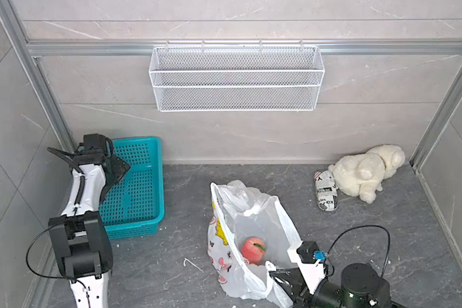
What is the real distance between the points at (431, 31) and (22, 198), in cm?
116.6
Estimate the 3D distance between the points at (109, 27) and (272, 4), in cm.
41.6
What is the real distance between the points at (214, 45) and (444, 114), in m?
0.730
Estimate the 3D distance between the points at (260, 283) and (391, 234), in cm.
52.5
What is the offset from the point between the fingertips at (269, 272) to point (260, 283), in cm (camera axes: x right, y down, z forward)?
-1.6, 3.0, 2.8
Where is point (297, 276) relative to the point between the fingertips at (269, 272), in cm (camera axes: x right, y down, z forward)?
4.0, -1.2, -8.5
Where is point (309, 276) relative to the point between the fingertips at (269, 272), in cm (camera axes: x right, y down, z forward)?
6.0, -1.3, -9.0
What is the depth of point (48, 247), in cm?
109.1
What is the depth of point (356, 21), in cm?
89.1
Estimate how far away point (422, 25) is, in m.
0.903
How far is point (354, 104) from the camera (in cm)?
108.6
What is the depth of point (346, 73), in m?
1.008
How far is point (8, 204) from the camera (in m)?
0.908
